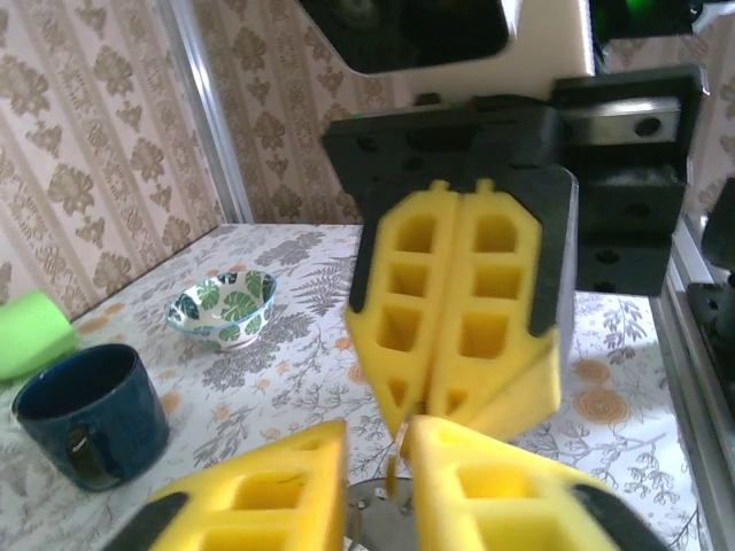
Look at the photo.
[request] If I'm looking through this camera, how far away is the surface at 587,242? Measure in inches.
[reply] 5.3 inches
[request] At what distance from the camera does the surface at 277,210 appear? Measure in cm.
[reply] 89.4 centimeters
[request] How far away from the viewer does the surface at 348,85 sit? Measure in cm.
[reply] 71.0 centimeters
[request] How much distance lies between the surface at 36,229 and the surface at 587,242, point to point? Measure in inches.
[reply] 26.5 inches
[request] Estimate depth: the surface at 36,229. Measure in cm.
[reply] 57.8 centimeters
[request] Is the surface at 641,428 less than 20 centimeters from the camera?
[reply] no
